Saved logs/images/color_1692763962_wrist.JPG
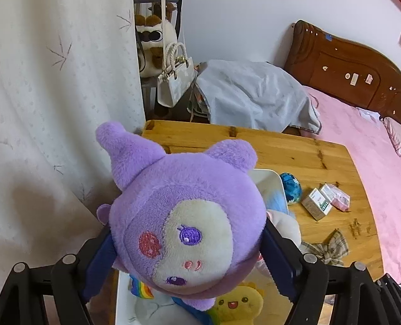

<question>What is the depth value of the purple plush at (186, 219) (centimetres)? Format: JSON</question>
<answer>{"result_cm": 8.1}</answer>
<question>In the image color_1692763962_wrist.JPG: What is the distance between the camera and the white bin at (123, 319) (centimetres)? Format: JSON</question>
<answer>{"result_cm": 17.3}</answer>
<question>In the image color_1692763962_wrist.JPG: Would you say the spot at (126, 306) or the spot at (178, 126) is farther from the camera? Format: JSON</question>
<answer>{"result": "spot at (178, 126)"}</answer>
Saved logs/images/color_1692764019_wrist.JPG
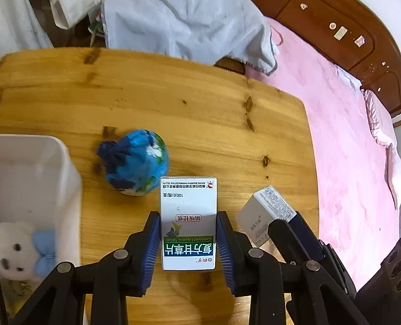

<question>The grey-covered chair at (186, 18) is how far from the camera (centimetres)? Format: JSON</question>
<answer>{"result_cm": 42.5}</answer>
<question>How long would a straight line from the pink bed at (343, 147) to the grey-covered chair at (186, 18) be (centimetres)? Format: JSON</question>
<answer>{"result_cm": 68.4}</answer>
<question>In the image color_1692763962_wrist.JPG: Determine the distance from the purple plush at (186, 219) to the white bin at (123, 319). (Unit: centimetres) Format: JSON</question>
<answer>{"result_cm": 22.0}</answer>
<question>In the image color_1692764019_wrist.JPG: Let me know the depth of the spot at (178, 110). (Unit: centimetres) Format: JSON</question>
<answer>{"result_cm": 25.4}</answer>
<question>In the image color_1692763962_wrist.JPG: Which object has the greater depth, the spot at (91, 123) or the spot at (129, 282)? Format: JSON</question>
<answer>{"result": "spot at (91, 123)"}</answer>
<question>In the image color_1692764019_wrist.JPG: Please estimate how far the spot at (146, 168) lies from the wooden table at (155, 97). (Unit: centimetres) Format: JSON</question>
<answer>{"result_cm": 11.3}</answer>
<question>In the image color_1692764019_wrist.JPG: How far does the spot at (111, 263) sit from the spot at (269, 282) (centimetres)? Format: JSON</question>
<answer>{"result_cm": 6.2}</answer>
